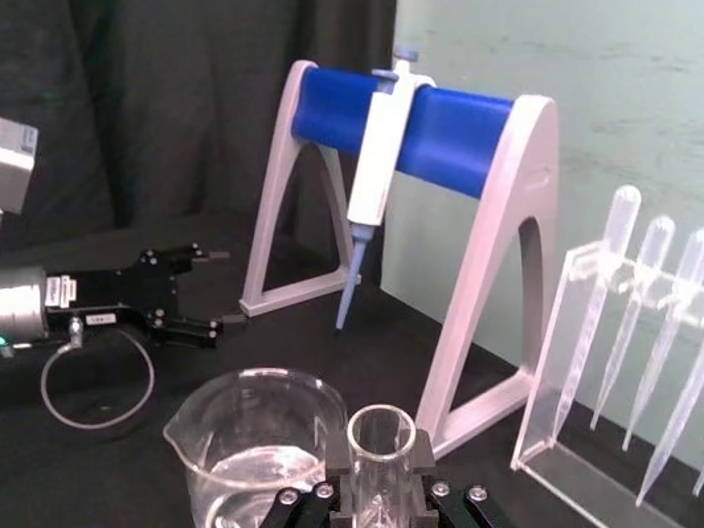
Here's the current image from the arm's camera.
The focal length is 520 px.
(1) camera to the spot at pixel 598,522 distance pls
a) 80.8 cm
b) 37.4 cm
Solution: b) 37.4 cm
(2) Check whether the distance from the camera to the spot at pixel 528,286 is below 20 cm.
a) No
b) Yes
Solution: a) No
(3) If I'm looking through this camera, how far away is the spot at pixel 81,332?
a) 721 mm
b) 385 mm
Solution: b) 385 mm
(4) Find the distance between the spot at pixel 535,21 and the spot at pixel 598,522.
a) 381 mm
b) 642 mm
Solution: b) 642 mm
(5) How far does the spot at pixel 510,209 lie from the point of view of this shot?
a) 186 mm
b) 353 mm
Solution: b) 353 mm
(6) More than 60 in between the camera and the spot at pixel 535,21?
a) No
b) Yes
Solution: a) No
